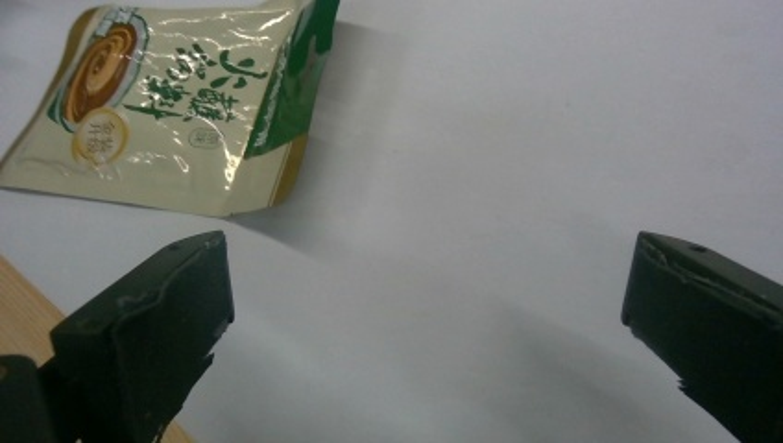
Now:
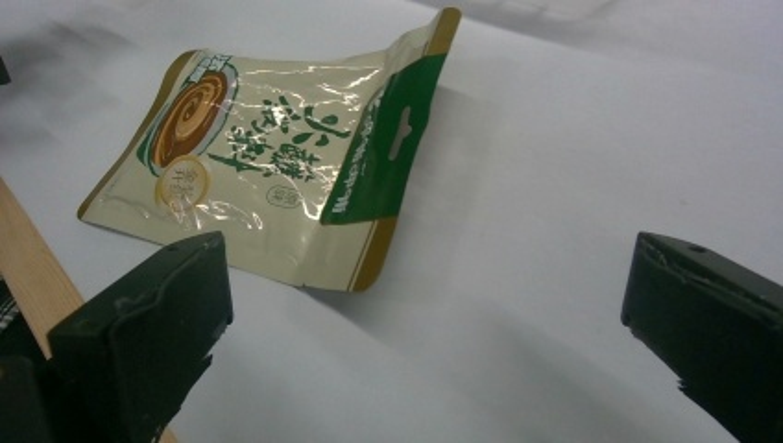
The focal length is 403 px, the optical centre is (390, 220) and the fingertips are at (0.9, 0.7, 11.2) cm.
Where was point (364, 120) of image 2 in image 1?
[278, 59]
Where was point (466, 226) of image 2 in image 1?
[380, 145]
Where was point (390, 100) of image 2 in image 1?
[299, 39]
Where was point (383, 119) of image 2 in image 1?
[294, 56]
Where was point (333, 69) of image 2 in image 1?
[245, 13]
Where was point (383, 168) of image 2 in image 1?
[294, 97]
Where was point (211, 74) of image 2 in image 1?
[118, 27]
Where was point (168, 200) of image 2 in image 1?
[87, 154]
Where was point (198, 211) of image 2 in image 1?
[119, 161]
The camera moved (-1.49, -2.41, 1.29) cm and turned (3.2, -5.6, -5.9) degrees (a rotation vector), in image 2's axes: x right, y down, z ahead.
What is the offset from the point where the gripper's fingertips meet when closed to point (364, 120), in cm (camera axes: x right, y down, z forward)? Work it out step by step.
Match in image 1: (278, 59)
Lens distortion: small
Corrected for the turn = (278, 59) rotated by (-3.2, 5.6, 5.9) degrees = (336, 79)
Disparity in y = 79 − 120 = -41 px
Pixels from centre = 79 − 220 = -141 px
Depth = (focal length × move down − pixels from centre × move ahead) / disparity = (403 × (-2.41) − (-141) × 1.29) / (-41) = (-971.23 − (-181.89)) / (-41) = -789.34 / (-41) = 19.3 cm
Right of the camera = (x − centre x) × depth / focal length = (364 − 390) × 19.3 / 403 = -1.2 cm
Down from the camera = (y − centre y) × depth / focal length = (120 − 220) × 19.3 / 403 = -4.8 cm
From the fingertips = (right, down, depth) − fingertips = (-1.2, -4.8, 19.3) − (0.9, 0.7, 11.2) = (-2.1, -5.5, 8.1) cm
Between the fingers? no
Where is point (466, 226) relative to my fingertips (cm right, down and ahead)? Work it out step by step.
Match in image 1: (380, 145)
Lens distortion: small
Corrected for the turn = (380, 145) rotated by (-3.2, 5.6, 5.9) degrees = (426, 169)
Disparity in y = 169 − 226 = -57 px
Pixels from centre = 169 − 220 = -51 px
Depth = (focal length × move down − pixels from centre × move ahead) / disparity = (403 × (-2.41) − (-51) × 1.29) / (-57) = (-971.23 − (-65.79)) / (-57) = -905.44 / (-57) = 15.9 cm
Right of the camera = (x − centre x) × depth / focal length = (466 − 390) × 15.9 / 403 = 3.0 cm
Down from the camera = (y − centre y) × depth / focal length = (226 − 220) × 15.9 / 403 = 0.2 cm
From the fingertips = (right, down, depth) − fingertips = (3.0, 0.2, 15.9) − (0.9, 0.7, 11.2) = (2.1, -0.5, 4.7) cm
Between the fingers? no
